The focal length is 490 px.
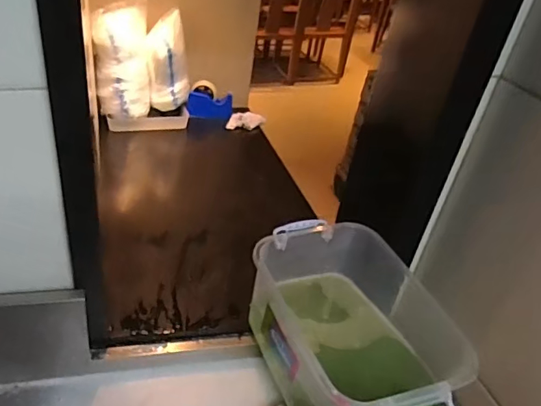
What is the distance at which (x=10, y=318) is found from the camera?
75.7 cm

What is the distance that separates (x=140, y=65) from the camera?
5.124 feet

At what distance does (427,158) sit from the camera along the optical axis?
0.85m

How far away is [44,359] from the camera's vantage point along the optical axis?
80.9 centimetres

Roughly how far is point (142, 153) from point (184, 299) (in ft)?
2.80

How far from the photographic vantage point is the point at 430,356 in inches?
33.82

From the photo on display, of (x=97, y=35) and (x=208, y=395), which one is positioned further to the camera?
(x=97, y=35)

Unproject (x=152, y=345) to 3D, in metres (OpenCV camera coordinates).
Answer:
(-0.222, 0.268, 0.881)

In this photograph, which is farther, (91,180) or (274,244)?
(274,244)

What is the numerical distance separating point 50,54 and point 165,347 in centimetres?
56.4

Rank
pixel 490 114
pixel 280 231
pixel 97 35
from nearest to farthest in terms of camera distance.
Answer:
pixel 490 114, pixel 280 231, pixel 97 35

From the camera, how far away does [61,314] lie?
0.77 metres

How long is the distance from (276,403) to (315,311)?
205 mm

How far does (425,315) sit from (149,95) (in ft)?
3.69

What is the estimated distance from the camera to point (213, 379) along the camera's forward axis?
88.9 cm

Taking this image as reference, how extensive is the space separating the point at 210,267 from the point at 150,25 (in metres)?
0.90

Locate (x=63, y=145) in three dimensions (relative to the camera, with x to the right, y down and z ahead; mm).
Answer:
(-280, -80, 626)

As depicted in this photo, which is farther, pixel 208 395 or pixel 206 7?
pixel 206 7

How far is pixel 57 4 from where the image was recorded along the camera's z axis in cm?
53.8

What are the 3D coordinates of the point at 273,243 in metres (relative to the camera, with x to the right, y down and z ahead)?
(-0.001, 0.073, 0.886)

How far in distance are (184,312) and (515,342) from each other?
532mm

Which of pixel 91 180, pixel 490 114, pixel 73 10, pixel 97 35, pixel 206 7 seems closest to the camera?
pixel 73 10

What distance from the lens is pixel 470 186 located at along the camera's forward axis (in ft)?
2.84
